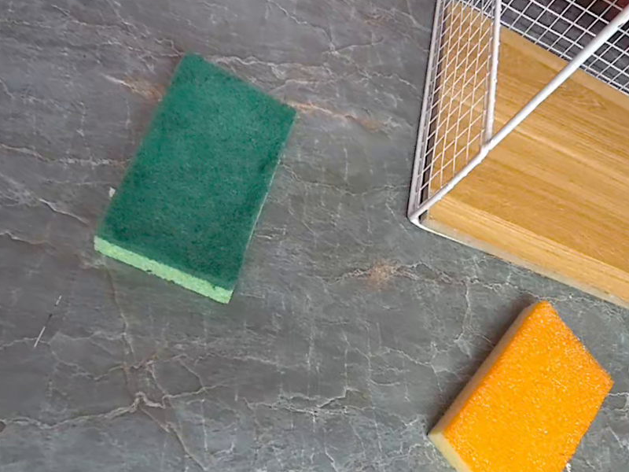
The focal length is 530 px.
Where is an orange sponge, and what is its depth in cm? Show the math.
Position in the image: (522, 415)
Opposite edges: (473, 375), (575, 453)
Apparent span = sqrt((575 - 473)^2 + (453 - 375)^2) = 128 px
Actual span ≈ 7.6 cm
Distance = focal length * actual span / apparent span = 530 * 7.6 / 128 = 31.5 cm
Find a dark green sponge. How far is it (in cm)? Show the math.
Position in the image: (200, 178)
Opposite edges: (158, 276), (240, 79)
Apparent span = sqrt((240 - 158)^2 + (276 - 79)^2) = 213 px
Actual span ≈ 11.7 cm
Distance = focal length * actual span / apparent span = 530 * 11.7 / 213 = 29.1 cm
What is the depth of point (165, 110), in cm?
27.8
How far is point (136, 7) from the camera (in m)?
0.315
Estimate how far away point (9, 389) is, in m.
0.233
